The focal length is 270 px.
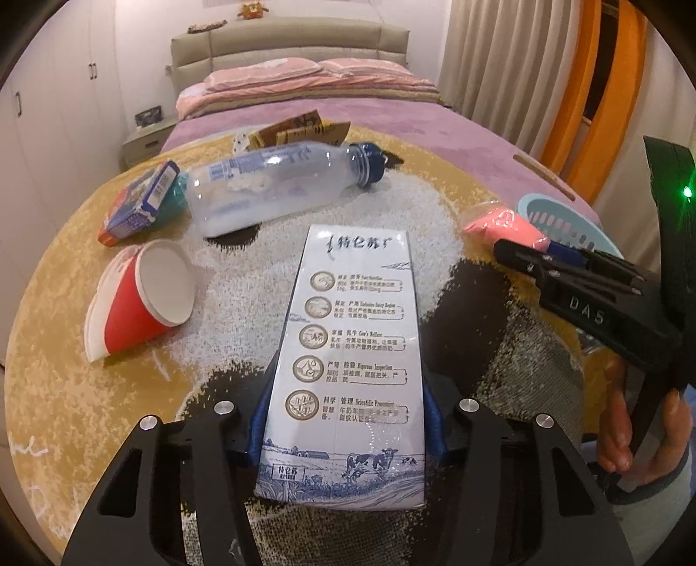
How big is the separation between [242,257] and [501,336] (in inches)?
7.12

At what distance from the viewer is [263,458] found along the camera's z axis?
73 mm

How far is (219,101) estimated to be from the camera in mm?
1035

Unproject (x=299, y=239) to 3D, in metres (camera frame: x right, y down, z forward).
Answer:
(-0.035, -0.035, 0.187)

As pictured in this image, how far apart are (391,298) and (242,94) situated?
4.990 feet

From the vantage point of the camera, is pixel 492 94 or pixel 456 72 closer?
pixel 492 94

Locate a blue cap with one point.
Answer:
(374, 163)

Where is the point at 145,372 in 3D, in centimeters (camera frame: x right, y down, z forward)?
(-11.9, 4.9, 11.8)

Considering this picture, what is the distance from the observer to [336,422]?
83 millimetres

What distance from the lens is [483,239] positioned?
19.2 centimetres

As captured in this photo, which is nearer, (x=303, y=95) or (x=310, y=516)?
(x=310, y=516)

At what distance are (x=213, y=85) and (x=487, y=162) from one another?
4.636 feet

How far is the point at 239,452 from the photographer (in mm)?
62

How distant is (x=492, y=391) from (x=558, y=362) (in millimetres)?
67

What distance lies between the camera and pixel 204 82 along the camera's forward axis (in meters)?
1.094

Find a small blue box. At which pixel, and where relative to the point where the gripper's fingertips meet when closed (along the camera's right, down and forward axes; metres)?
(139,205), offset (-0.149, -0.094, 0.010)

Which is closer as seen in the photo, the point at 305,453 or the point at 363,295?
the point at 305,453

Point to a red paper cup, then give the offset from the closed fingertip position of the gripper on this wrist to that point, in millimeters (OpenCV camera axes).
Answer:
(139,301), offset (-102, -29, -29)

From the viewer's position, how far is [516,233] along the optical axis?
0.180m

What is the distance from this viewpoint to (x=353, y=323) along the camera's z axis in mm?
110
